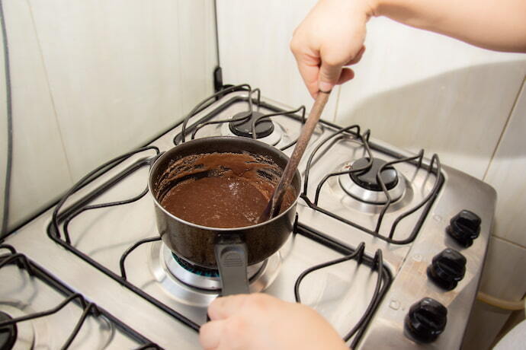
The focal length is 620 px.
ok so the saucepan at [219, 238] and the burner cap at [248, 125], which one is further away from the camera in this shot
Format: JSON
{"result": "burner cap"}
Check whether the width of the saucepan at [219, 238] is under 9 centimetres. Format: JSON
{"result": false}
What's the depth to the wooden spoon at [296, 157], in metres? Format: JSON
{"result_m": 0.732}
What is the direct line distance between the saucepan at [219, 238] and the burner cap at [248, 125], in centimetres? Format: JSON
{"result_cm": 35.6}
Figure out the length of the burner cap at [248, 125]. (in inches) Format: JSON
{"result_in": 2.8}
